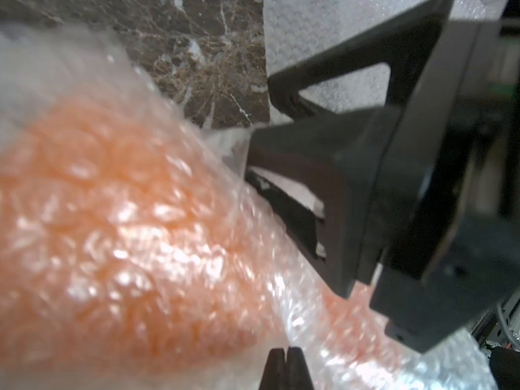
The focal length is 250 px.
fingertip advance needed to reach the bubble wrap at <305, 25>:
190 millimetres
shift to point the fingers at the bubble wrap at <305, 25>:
18 millimetres to the right, 131 millimetres up
